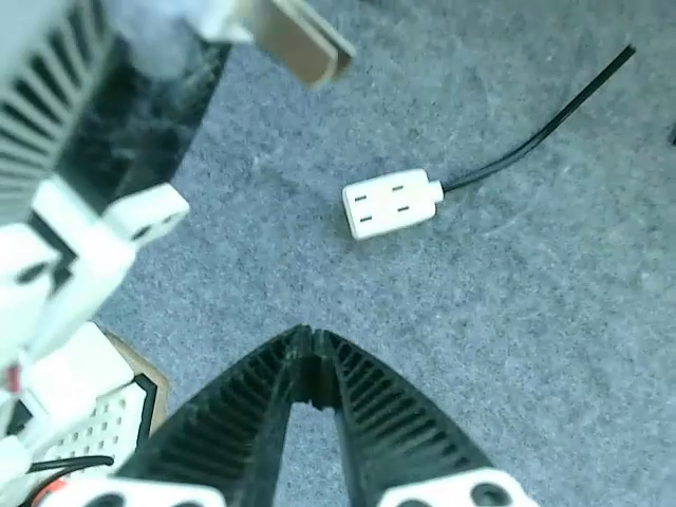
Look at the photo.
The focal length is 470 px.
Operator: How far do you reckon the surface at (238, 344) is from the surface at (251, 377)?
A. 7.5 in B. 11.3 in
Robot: A
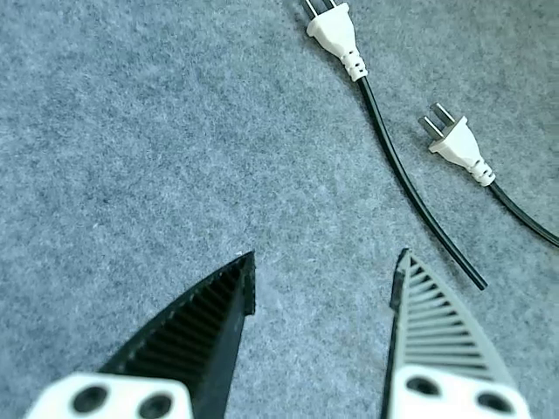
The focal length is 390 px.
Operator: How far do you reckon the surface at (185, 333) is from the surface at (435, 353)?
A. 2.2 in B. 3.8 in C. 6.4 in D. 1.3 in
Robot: A
